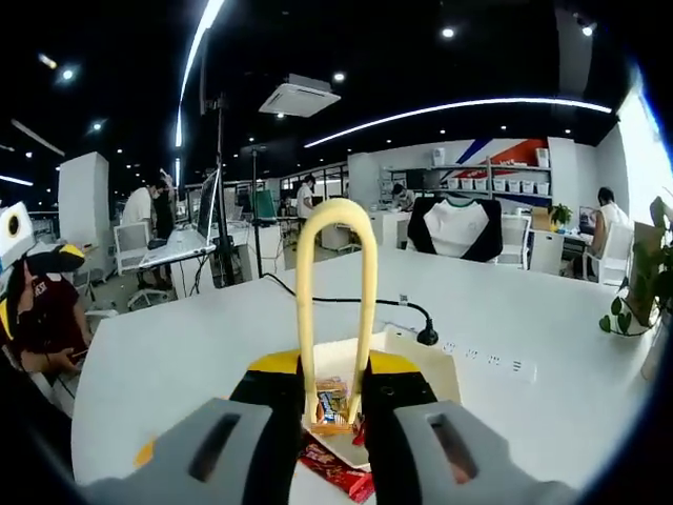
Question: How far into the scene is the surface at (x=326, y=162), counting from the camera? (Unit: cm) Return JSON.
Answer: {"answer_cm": 609.1}

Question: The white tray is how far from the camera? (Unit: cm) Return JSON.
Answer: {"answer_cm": 24.0}

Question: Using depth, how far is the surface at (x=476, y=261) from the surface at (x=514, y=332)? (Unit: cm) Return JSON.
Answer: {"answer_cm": 56.4}

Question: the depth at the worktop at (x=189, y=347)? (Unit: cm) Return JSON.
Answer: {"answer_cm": 30.8}

